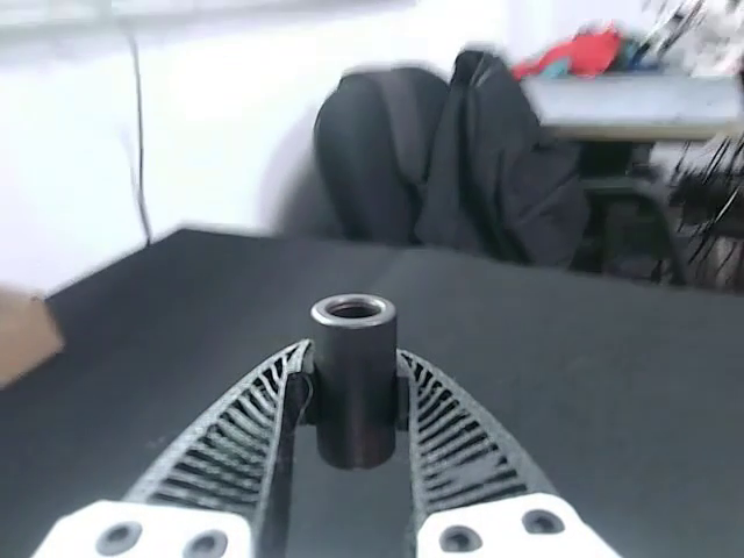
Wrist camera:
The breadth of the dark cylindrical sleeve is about 2.0 cm.
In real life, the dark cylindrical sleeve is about 4.1 cm long.
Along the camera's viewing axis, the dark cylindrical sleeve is 12.0 cm out.
